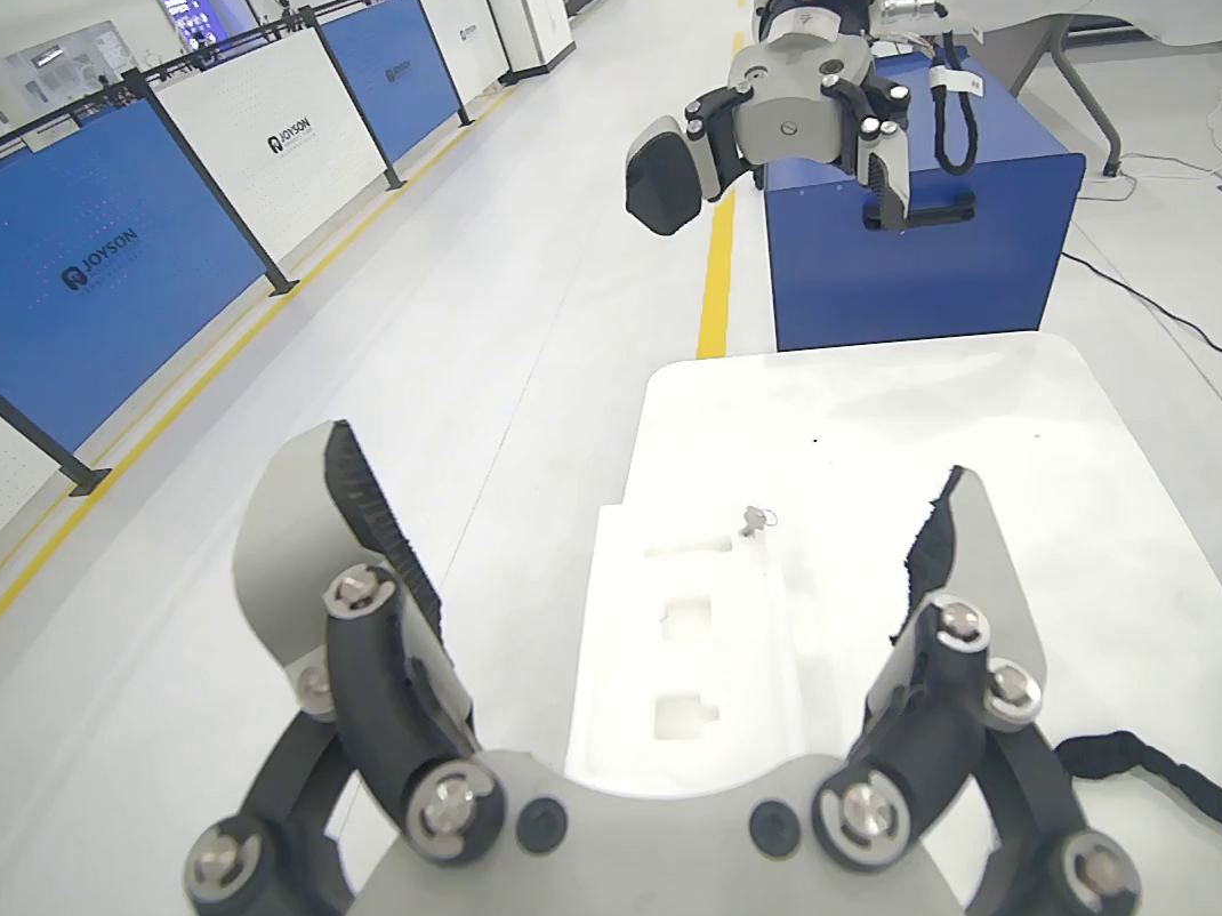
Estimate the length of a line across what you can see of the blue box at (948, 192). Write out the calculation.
Real span ≈ 40.4 cm
Opposite edges: (766, 208), (1079, 182)
Span in the image = √((1079 − 766)² + (208 − 182)²) = 314 px
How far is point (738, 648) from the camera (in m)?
0.496
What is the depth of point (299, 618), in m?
0.085
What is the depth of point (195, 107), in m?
2.570
